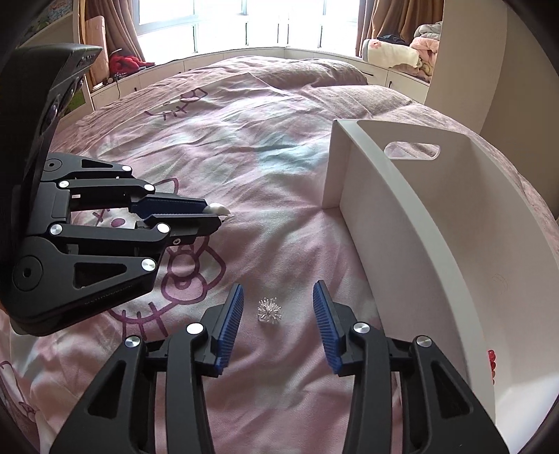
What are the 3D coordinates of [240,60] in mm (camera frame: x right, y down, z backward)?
(-196, -873, -816)

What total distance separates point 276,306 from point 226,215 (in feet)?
0.260

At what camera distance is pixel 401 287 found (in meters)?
0.113

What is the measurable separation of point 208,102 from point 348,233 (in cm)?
33.5

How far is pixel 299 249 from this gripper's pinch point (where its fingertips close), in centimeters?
6.1

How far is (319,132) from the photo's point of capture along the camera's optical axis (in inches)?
11.67

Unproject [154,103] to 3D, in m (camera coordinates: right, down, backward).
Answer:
(-0.366, -0.377, -0.466)

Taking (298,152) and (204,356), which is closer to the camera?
(204,356)

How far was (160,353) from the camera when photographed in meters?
0.064

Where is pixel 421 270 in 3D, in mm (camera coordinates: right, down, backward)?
(70, 19, -88)

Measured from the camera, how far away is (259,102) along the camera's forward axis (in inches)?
12.86

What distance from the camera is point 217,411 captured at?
0.113 metres

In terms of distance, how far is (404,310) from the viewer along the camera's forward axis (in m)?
0.111

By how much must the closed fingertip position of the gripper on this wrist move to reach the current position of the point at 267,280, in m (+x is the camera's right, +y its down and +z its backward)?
(-0.011, 0.002, -0.040)

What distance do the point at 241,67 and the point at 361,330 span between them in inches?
39.69

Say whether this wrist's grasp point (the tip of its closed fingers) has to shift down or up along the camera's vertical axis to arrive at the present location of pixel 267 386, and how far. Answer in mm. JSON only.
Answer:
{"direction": "down", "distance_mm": 74}

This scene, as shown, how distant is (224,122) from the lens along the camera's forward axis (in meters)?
0.284

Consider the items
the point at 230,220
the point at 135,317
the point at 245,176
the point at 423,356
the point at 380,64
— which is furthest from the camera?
the point at 380,64

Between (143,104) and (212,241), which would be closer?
(212,241)

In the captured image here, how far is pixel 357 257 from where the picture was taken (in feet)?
0.601

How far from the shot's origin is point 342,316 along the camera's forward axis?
89 mm

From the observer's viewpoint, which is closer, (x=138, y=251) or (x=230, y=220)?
(x=138, y=251)

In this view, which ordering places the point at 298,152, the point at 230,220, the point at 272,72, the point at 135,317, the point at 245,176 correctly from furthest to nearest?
the point at 272,72 > the point at 298,152 > the point at 245,176 > the point at 230,220 > the point at 135,317

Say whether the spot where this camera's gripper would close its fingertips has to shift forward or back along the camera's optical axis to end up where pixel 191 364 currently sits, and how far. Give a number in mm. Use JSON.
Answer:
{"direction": "back", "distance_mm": 72}

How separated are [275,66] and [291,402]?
2.219ft

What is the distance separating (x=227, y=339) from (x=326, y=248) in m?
0.124

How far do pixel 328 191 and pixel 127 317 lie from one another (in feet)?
0.713
